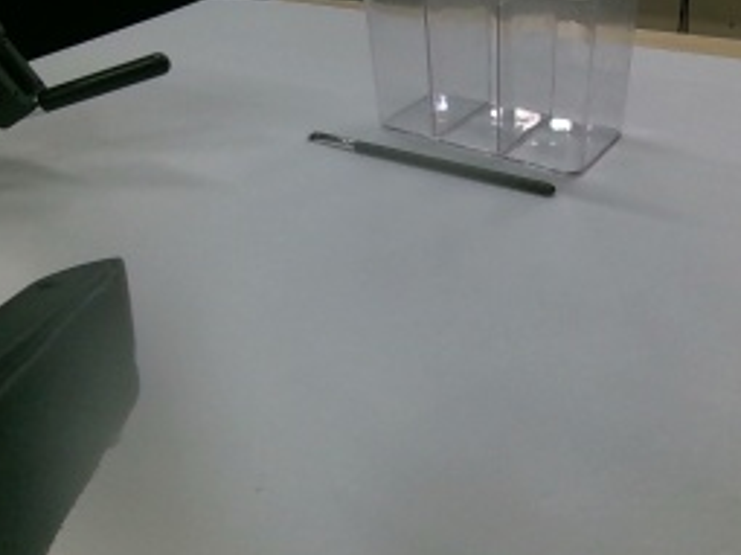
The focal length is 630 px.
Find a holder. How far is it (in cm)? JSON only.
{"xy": [501, 1], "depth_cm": 28.0}
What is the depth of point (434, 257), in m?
0.265
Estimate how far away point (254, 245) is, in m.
0.286
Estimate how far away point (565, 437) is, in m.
0.186
